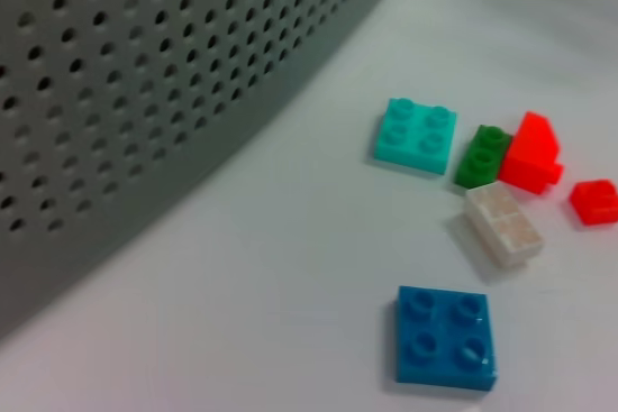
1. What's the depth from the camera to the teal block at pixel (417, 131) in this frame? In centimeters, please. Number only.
29.9
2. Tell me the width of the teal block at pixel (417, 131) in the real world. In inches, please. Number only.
1.2
